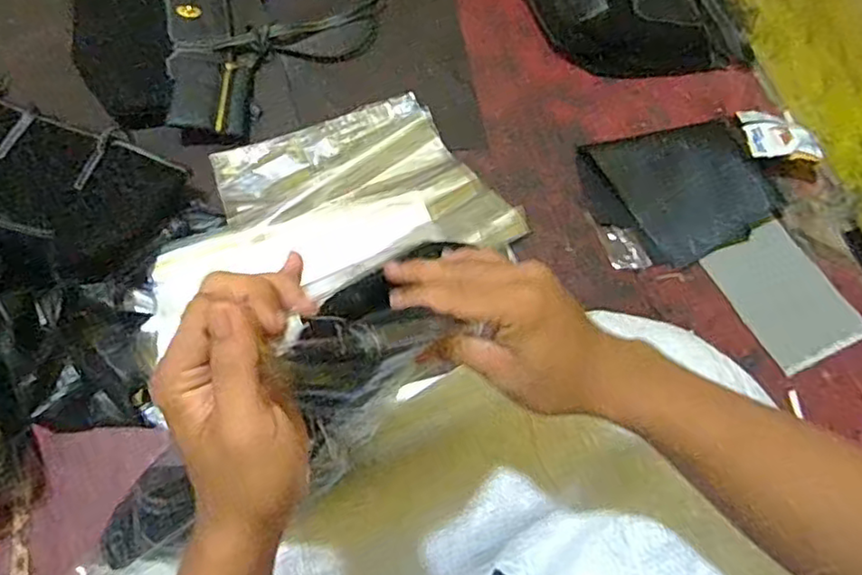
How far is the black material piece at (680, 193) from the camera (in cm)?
83.6
